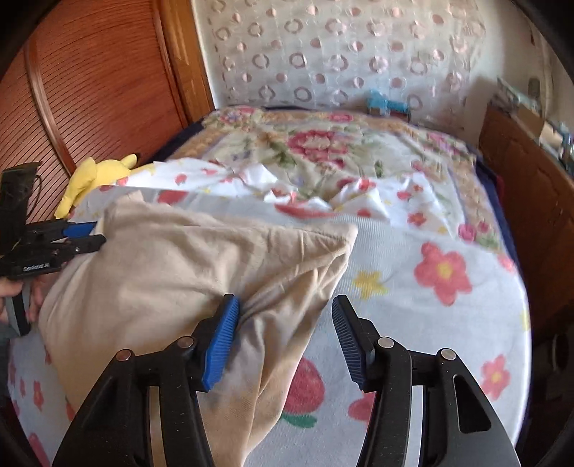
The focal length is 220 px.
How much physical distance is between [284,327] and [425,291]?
0.330 feet

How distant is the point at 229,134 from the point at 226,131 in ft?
0.117

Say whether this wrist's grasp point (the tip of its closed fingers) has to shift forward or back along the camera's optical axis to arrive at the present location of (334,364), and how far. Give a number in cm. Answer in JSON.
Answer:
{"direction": "back", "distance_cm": 2.4}

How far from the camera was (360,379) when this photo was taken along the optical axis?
0.064 meters

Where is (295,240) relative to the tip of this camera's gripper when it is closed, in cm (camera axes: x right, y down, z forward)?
(0.5, -3.9, 0.4)

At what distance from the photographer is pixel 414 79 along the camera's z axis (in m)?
1.052

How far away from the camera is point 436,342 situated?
10.6 centimetres

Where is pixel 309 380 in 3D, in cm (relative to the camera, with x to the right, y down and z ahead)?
(1.2, 7.2, 10.1)

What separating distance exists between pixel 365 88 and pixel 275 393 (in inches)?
71.75

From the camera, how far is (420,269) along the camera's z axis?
140 mm

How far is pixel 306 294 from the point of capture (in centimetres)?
11.5

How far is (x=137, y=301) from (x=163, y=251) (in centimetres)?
3.7

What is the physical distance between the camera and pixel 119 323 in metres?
0.093

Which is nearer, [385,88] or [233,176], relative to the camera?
[233,176]

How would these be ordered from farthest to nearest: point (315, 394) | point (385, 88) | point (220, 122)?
1. point (385, 88)
2. point (220, 122)
3. point (315, 394)

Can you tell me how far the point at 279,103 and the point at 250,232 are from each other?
190.2 cm

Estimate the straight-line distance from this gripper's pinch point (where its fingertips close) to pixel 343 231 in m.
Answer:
0.059

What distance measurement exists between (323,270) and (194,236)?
0.082 metres

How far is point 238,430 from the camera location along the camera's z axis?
7.2 centimetres

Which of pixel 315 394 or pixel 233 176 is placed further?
pixel 233 176

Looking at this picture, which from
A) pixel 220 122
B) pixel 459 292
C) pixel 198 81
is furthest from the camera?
pixel 198 81

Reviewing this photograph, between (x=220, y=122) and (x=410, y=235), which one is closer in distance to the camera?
(x=410, y=235)

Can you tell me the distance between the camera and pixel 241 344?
0.324 ft

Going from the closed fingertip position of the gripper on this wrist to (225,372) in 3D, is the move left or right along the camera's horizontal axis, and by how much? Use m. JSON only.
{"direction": "left", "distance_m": 0.030}

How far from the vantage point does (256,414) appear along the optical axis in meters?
0.081

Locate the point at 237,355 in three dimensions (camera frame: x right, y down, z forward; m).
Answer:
(-0.023, 0.053, 0.095)

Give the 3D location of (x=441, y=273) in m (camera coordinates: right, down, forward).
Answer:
(0.116, 0.022, 0.134)
